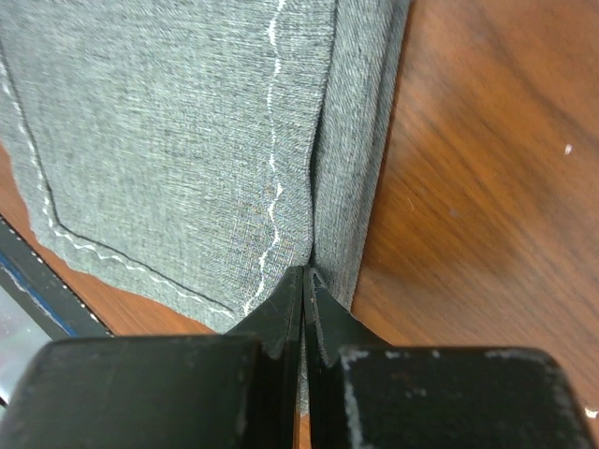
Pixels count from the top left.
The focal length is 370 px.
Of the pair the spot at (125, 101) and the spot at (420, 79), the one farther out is the spot at (125, 101).
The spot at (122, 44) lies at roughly 15.4 cm from the camera.
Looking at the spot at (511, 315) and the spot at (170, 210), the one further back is the spot at (170, 210).
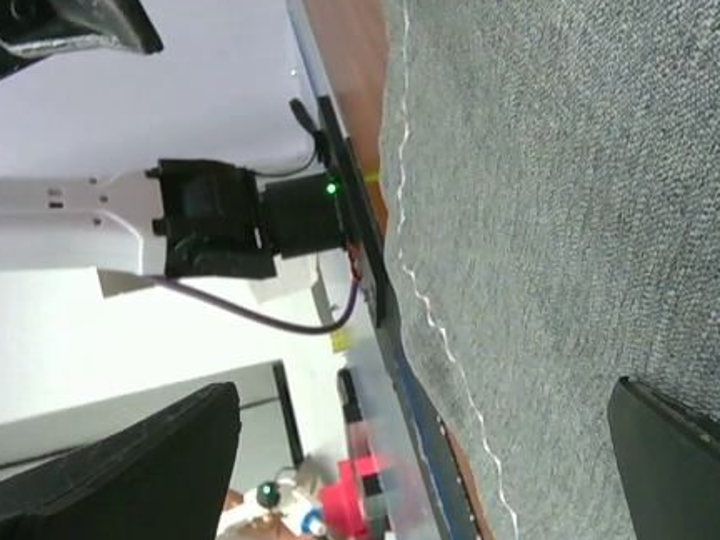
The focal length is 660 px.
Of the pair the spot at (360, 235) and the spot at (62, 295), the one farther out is the spot at (62, 295).
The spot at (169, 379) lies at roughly 267.1 cm from the camera.
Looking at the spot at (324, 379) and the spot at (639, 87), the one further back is the spot at (324, 379).
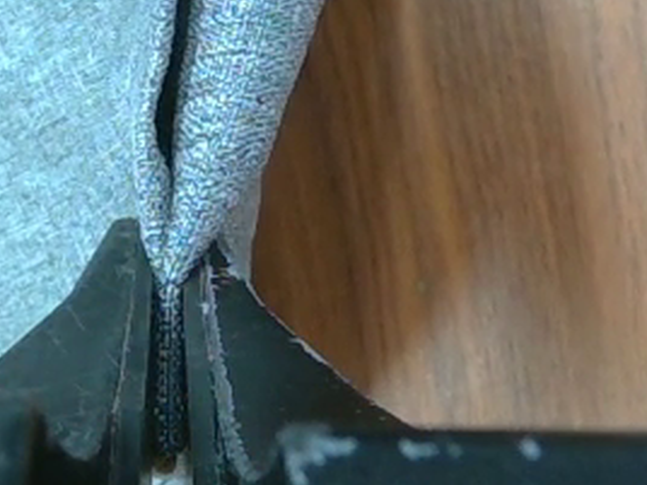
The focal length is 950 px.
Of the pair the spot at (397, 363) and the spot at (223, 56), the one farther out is the spot at (397, 363).
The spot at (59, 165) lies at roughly 27.1 cm from the camera.
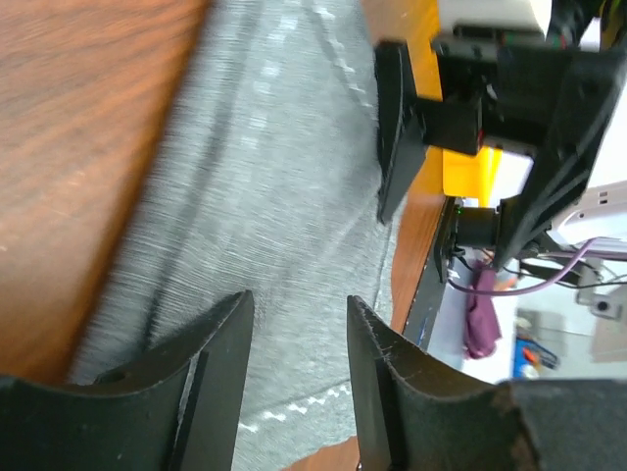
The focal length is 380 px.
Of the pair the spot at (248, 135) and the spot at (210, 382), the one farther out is the spot at (248, 135).
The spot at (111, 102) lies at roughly 10.5 cm from the camera.
